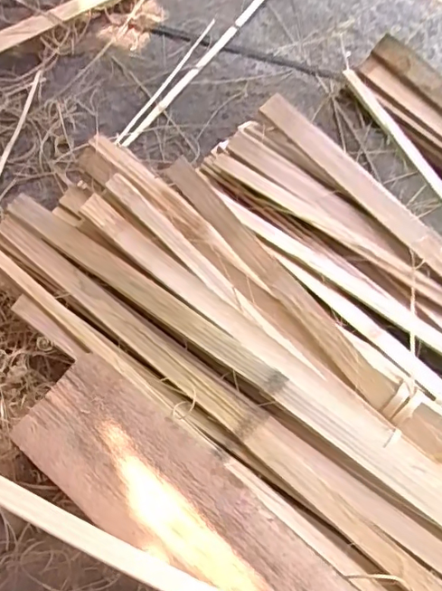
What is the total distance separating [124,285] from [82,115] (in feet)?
1.097

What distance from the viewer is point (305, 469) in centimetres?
52.5

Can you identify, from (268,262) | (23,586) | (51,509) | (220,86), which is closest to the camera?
(51,509)

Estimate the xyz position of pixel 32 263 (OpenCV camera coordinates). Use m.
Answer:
(-0.224, -0.036, 0.591)

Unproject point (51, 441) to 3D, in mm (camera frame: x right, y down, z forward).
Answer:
(-163, 141, 457)

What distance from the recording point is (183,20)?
0.913 meters

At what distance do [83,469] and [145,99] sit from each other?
59.3cm

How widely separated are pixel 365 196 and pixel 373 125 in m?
0.180

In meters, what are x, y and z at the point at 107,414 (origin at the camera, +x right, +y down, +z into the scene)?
(-0.112, 0.118, 0.478)

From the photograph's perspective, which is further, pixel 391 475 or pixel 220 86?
pixel 220 86

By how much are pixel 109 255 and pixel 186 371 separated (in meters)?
0.163

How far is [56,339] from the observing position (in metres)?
0.558

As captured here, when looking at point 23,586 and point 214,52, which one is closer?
point 23,586

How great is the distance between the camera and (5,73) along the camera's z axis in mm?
800

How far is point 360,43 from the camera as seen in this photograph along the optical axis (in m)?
0.943

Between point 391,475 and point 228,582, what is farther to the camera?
point 391,475

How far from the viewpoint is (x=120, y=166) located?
24.98 inches

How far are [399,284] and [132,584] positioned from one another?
471 millimetres

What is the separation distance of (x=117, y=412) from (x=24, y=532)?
0.166 meters

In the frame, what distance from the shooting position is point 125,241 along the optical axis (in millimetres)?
596

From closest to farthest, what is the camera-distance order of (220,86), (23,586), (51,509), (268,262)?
(51,509), (23,586), (268,262), (220,86)

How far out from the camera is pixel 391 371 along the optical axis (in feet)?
2.027

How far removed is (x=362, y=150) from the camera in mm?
856
